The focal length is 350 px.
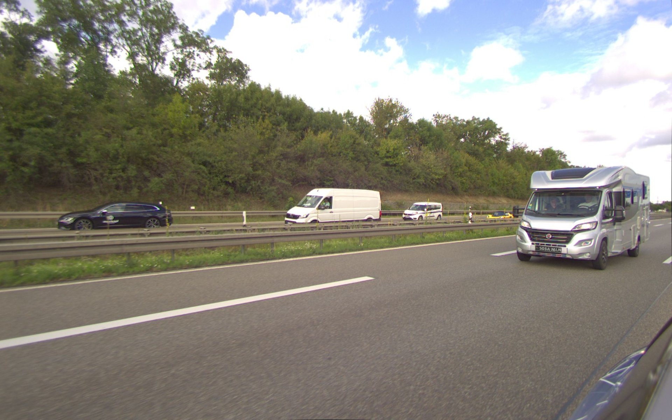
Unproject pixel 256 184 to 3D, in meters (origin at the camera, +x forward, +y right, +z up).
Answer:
(29.51, -6.34, 1.72)

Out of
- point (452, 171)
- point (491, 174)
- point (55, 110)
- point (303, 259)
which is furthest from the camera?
point (491, 174)

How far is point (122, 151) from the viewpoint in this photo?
22.8m

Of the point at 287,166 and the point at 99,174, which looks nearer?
the point at 99,174

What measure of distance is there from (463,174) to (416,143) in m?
10.9

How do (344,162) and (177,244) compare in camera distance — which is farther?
(344,162)

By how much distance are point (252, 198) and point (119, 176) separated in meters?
9.87

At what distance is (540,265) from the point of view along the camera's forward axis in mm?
9017

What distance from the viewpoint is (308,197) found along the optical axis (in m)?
21.2

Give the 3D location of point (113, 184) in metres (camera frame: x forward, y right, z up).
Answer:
(22.72, -14.24, 1.36)

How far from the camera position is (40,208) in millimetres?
19394

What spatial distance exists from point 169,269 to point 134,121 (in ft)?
71.6

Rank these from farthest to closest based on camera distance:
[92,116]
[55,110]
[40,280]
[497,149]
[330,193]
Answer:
[497,149] > [92,116] > [55,110] > [330,193] > [40,280]

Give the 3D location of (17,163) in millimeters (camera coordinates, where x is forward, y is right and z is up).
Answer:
(19253, -17397, 2252)

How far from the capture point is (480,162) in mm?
62653

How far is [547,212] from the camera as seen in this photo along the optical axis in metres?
9.74

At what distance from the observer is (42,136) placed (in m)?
20.6

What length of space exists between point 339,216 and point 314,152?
15.7 meters

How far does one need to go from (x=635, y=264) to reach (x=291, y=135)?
1156 inches

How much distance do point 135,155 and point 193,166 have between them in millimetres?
4245

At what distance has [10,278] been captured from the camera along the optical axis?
22.1ft

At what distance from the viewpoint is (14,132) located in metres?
21.3

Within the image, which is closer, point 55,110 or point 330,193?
point 330,193
